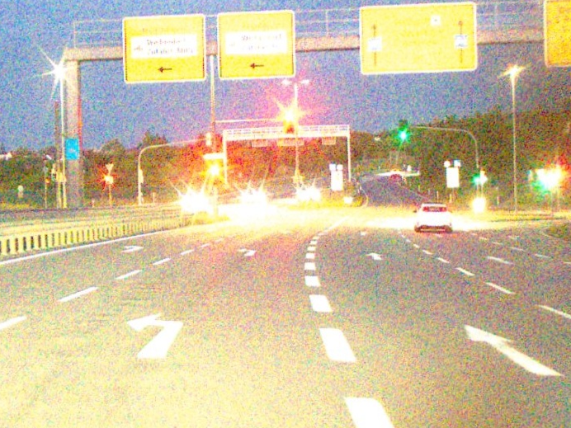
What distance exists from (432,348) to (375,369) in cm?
240

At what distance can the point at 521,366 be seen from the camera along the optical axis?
1387 centimetres

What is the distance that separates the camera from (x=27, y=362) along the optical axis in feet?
41.4

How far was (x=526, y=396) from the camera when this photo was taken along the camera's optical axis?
11.7 metres

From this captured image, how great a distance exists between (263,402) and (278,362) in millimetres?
2774

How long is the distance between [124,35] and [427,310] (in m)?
31.7

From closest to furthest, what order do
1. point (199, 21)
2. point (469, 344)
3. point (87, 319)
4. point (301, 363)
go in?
point (301, 363) < point (469, 344) < point (87, 319) < point (199, 21)

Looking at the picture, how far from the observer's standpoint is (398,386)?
39.0 feet

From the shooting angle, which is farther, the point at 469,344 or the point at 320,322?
the point at 320,322

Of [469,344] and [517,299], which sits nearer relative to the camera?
[469,344]

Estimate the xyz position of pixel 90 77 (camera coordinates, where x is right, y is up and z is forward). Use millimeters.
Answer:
(-7158, 4774, 48415)

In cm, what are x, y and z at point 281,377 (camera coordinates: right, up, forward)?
(-4, -142, 1224)

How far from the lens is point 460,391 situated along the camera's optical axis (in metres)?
11.8

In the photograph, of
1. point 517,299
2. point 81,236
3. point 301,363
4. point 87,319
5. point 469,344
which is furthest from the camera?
point 81,236

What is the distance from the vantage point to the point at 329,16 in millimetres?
49008

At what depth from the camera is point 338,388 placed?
38.0 feet

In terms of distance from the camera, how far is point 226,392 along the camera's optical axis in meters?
11.0

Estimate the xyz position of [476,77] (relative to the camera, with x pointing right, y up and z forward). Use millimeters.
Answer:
(6681, 4591, 48210)

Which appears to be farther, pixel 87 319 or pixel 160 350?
pixel 87 319

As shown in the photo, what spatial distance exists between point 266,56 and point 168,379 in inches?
1476

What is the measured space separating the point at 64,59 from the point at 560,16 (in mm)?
17753

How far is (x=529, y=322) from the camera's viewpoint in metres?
19.7

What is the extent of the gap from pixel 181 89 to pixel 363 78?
1158cm
